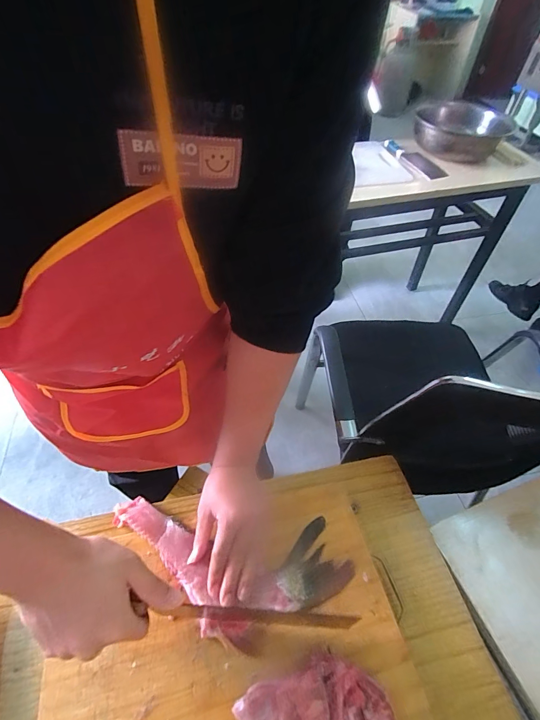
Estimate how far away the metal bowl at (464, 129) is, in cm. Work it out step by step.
Edge pixels: (415, 112), (512, 132)
Real size ≈ 36.1 cm
Apparent size = √((512 − 415)² + (132 − 112)²) = 99 px
Focal length ≈ 350 px
Depth = focal length × real size / apparent size = 350 × 36.1 / 99 = 127.6 cm
